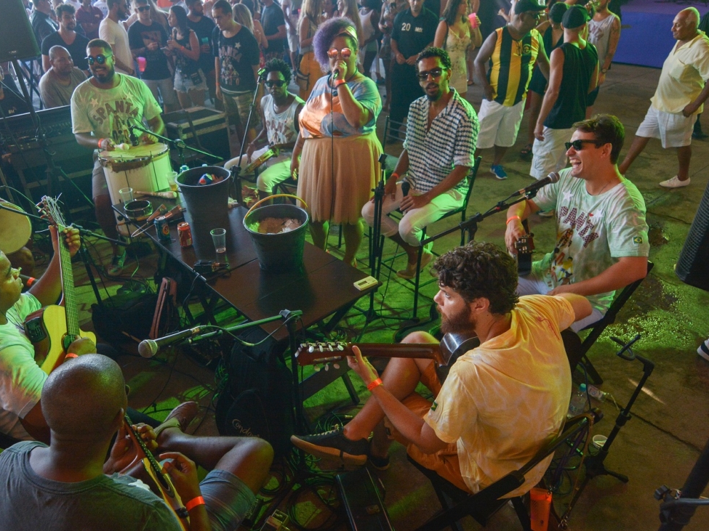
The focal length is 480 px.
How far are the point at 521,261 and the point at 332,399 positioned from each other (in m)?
1.51

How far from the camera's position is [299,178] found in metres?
4.04

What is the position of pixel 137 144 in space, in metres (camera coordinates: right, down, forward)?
(-2.00, -1.11, 4.27)

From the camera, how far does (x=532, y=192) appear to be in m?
2.83

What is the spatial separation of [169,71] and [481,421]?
7182mm

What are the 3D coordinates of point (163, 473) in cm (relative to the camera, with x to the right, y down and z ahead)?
(-65, 71, 158)

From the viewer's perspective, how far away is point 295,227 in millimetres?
2772

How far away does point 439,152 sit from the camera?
12.3 ft

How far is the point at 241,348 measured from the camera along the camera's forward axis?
8.56ft

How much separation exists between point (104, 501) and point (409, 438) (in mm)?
1099

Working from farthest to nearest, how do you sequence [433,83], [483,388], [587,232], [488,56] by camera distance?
1. [488,56]
2. [433,83]
3. [587,232]
4. [483,388]

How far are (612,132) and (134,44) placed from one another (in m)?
6.48

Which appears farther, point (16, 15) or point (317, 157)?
point (16, 15)

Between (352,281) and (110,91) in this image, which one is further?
(110,91)

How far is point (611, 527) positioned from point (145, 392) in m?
2.81

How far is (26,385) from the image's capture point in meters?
1.89

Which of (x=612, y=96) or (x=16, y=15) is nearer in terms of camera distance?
(x=16, y=15)

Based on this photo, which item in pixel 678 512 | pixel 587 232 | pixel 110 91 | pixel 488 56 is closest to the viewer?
pixel 678 512

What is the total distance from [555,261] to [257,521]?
2.30 meters

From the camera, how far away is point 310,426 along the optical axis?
9.53 ft

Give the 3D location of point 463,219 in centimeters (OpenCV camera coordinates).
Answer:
(88, -38, 399)

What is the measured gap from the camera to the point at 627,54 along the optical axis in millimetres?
10989

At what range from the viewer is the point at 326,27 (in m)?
3.66
